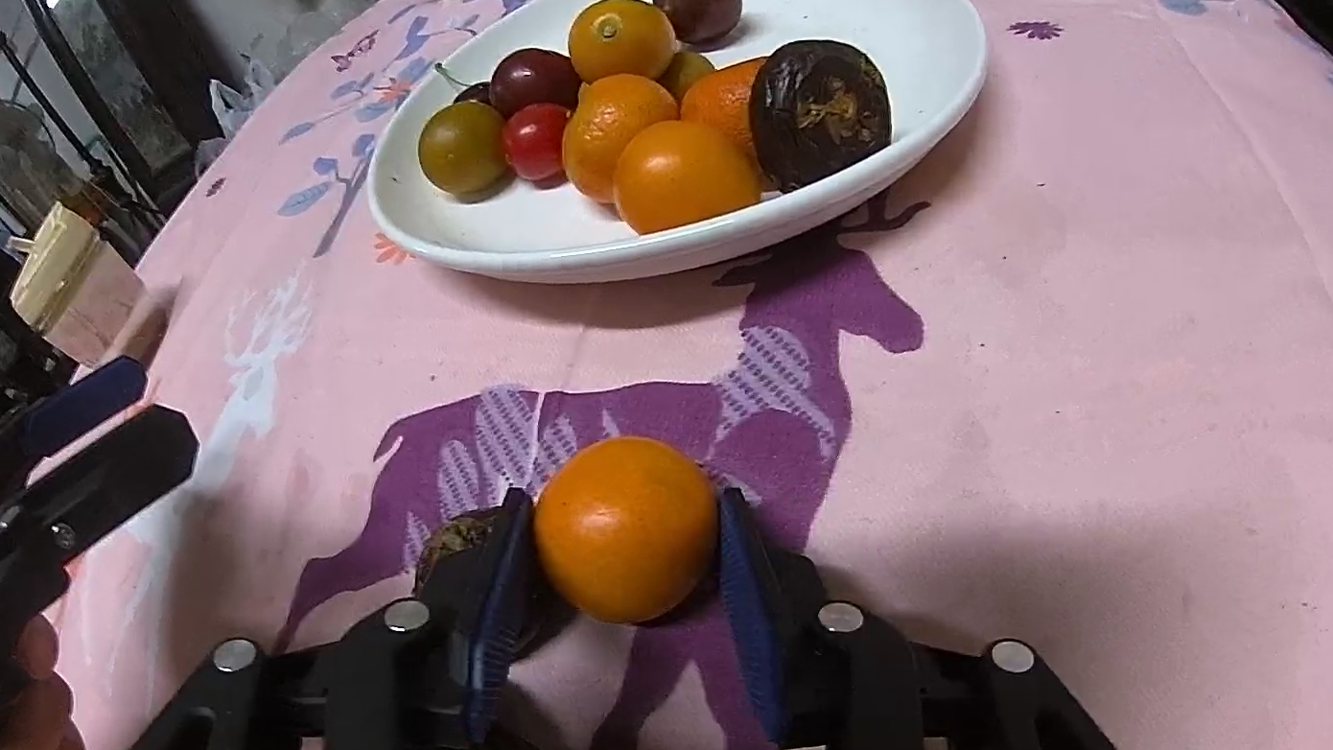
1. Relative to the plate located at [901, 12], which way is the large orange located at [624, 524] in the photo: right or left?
left
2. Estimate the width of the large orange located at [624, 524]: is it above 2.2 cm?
Yes
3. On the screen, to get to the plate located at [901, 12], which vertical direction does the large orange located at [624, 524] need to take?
up
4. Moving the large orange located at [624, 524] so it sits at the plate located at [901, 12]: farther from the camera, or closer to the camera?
farther
